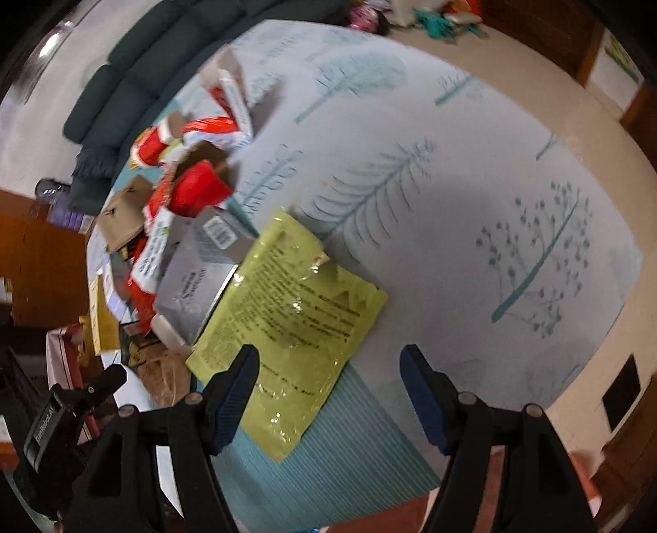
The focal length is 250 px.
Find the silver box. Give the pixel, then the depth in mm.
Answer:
(197, 271), 179 mm

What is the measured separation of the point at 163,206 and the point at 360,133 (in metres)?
0.17

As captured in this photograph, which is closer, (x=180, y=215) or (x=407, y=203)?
(x=407, y=203)

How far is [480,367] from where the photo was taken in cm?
12.7

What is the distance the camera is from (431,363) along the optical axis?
13.9cm

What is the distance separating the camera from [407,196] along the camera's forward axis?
155 mm

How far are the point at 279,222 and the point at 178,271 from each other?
0.328 ft

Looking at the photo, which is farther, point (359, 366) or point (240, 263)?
point (240, 263)

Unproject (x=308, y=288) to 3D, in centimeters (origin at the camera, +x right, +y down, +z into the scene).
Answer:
(-1.1, 0.4, 13.9)

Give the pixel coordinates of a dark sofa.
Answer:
(136, 82)

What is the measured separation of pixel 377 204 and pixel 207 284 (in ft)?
0.46

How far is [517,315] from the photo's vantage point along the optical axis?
4.82 inches

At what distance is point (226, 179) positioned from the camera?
0.705 feet

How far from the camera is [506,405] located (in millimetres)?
117

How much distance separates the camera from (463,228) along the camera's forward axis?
0.14m

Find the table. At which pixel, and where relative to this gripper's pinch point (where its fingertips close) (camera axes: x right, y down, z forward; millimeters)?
[452,205], offset (79, -86, 15)

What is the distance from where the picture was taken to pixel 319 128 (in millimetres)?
185

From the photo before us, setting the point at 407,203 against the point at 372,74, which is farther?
the point at 372,74

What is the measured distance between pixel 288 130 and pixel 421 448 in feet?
0.90

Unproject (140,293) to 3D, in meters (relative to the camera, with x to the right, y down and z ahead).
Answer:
(-0.217, 0.013, 0.229)
